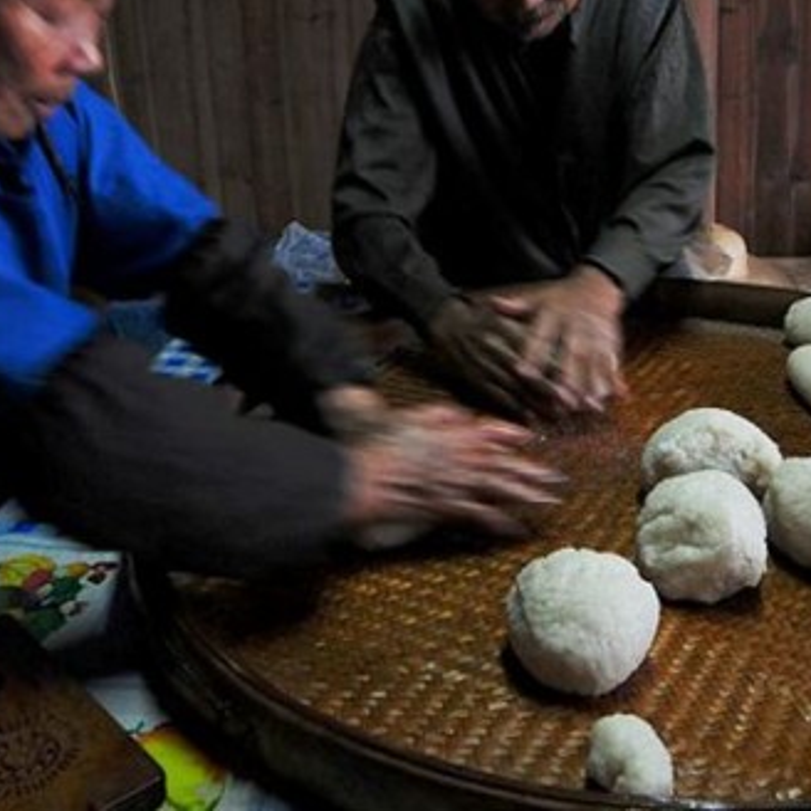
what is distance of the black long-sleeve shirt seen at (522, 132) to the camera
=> 6.1 feet.
